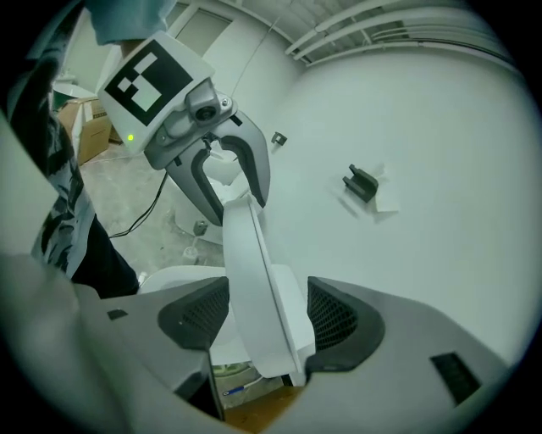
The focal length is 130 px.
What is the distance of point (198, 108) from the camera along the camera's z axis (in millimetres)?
75

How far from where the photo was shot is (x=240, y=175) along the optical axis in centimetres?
111.3

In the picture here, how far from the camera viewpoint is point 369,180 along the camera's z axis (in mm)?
474

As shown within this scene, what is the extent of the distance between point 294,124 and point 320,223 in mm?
1206

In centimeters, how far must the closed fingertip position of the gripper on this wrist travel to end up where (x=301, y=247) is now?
71.8

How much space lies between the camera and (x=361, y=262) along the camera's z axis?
19.13 inches

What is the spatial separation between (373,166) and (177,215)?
4.332ft

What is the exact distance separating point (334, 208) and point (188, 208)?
3.173ft

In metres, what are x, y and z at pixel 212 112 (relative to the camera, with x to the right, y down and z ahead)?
(-0.047, -0.086, 0.086)

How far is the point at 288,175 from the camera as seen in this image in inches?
42.75

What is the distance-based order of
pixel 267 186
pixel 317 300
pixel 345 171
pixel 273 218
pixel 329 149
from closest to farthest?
pixel 317 300 < pixel 267 186 < pixel 345 171 < pixel 329 149 < pixel 273 218

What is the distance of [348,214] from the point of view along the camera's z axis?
599 mm

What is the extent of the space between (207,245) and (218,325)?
3.536 ft

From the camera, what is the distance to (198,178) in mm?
122

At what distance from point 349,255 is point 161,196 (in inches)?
60.99

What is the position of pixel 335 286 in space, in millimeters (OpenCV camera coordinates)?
(42, 45, 70)

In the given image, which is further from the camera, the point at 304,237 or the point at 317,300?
the point at 304,237

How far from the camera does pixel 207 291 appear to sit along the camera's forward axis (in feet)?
0.225

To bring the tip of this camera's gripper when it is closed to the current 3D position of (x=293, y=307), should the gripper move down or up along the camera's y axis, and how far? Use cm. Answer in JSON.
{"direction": "down", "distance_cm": 33.3}

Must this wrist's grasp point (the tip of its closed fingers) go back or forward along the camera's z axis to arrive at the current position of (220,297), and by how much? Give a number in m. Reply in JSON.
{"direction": "back", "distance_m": 0.026}

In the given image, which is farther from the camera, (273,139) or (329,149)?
(273,139)

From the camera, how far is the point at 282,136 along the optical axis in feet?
4.191

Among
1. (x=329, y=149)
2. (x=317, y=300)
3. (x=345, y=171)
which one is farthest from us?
(x=329, y=149)

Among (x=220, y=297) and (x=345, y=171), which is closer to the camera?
(x=220, y=297)

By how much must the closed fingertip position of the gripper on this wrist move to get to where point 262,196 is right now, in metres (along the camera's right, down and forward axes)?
(0.000, -0.077, 0.050)

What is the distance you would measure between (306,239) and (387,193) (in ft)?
1.646

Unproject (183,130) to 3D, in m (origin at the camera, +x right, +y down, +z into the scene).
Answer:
(-0.073, -0.073, 0.086)
